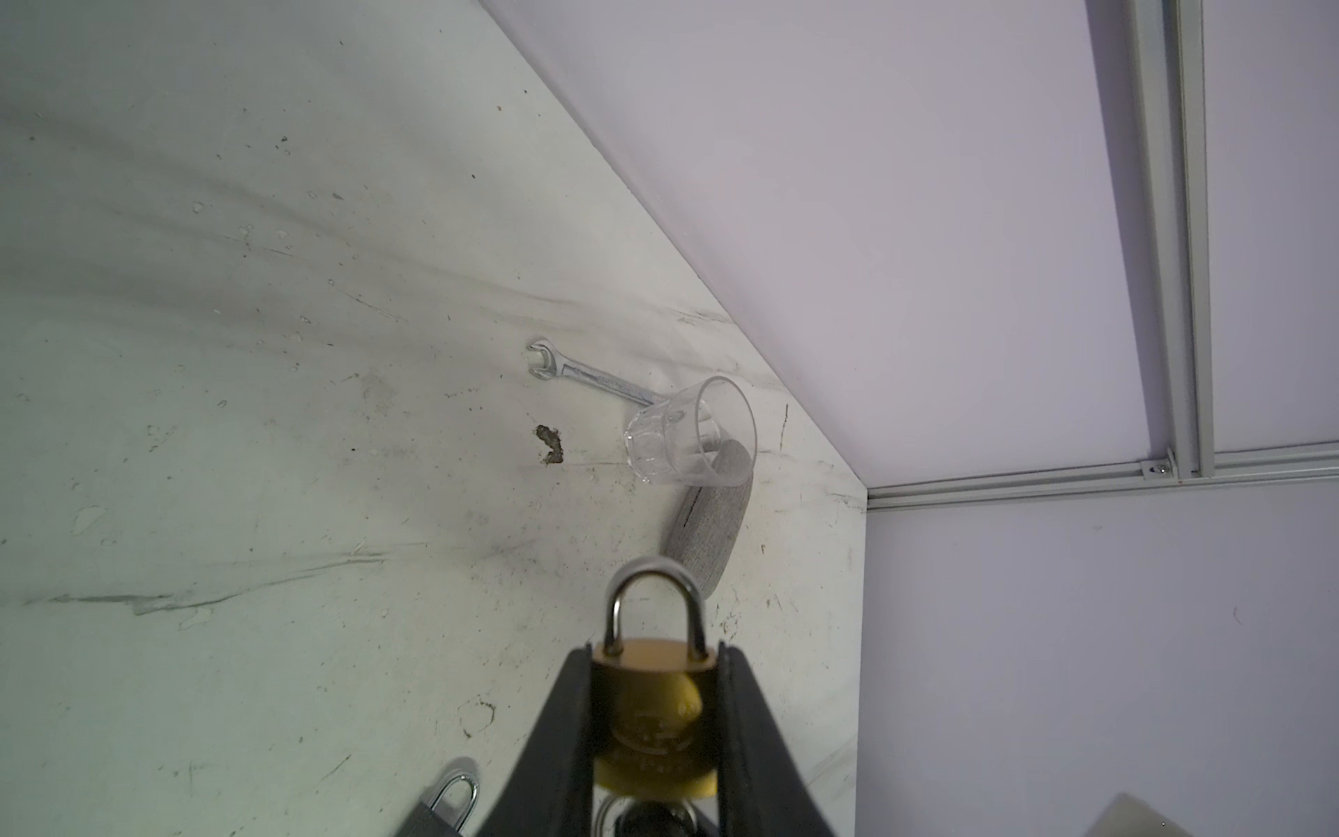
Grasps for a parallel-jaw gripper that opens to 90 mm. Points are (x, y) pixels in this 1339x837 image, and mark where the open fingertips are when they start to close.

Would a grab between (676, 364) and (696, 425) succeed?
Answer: Yes

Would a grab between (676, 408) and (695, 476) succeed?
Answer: No

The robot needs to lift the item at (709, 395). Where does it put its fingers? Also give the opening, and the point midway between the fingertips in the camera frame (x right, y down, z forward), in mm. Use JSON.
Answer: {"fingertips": [[696, 382], [706, 494]], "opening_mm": 90, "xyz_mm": [36, 20, 397]}

